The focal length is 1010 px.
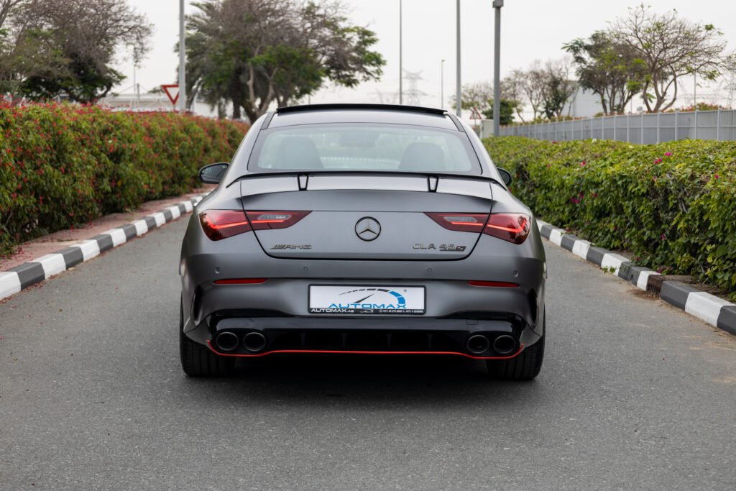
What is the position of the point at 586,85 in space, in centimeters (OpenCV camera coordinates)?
(1714, -1259, 7919)

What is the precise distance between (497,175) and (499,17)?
2169 cm

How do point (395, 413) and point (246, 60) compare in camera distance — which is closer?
point (395, 413)

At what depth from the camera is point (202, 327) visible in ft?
15.6

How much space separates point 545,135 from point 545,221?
3471cm

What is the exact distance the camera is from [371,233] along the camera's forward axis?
179 inches

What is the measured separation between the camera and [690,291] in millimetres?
7578

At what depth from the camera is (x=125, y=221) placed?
14.2 metres

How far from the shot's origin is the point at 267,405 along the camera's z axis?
4797 millimetres

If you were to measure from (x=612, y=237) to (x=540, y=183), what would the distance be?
415cm

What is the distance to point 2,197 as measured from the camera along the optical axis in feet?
29.8

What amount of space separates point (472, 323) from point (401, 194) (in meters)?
0.68

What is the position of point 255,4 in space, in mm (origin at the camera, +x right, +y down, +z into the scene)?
(-6328, -13545, 56688)

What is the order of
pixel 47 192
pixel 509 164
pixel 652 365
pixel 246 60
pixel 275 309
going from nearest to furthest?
pixel 275 309 < pixel 652 365 < pixel 47 192 < pixel 509 164 < pixel 246 60

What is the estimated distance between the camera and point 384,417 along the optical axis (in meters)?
4.60

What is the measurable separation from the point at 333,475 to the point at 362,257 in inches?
44.1

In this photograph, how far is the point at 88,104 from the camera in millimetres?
14883

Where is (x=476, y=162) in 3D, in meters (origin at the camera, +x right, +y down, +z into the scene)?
(0.56, -0.42, 5.17)

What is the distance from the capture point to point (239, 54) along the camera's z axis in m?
57.9

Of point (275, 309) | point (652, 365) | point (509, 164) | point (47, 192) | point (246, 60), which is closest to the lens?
point (275, 309)

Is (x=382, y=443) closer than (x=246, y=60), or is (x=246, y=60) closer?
(x=382, y=443)

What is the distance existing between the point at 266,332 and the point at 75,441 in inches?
37.1

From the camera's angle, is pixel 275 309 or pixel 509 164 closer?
pixel 275 309
